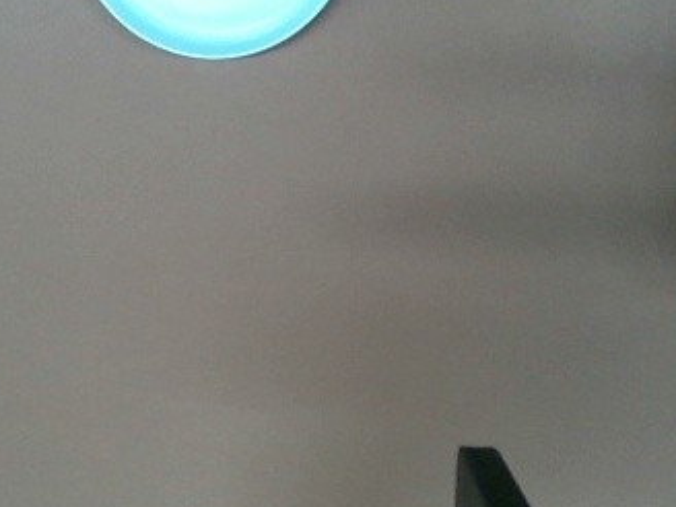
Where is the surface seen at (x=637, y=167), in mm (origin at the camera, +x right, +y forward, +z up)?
(206, 568, 60)

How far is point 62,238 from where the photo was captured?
0.57 meters

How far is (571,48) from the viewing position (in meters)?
0.54

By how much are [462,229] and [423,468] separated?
19.6cm

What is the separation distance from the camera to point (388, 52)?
53.7 cm

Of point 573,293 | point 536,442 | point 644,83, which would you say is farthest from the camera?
point 536,442

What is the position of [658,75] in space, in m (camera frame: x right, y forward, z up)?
(0.215, 0.547, 0.121)

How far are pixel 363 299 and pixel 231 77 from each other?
0.618 ft

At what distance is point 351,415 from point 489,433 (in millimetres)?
107

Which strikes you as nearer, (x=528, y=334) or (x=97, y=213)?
(x=97, y=213)

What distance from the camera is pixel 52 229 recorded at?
57.3 cm

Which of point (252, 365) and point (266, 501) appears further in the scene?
point (266, 501)

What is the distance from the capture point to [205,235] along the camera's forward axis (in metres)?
0.58

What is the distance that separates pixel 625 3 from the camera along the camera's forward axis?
53.1 centimetres

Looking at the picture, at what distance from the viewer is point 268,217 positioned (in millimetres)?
574

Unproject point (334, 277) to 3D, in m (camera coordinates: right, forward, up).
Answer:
(-0.003, 0.590, -0.017)

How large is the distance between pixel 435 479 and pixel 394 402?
75 mm

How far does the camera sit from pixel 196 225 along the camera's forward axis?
1.884 feet

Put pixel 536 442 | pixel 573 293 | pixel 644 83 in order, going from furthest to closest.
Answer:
1. pixel 536 442
2. pixel 573 293
3. pixel 644 83

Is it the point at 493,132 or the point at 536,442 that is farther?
the point at 536,442

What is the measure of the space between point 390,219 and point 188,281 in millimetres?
155

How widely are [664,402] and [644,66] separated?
0.833 ft

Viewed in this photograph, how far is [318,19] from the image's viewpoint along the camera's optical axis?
0.53 metres
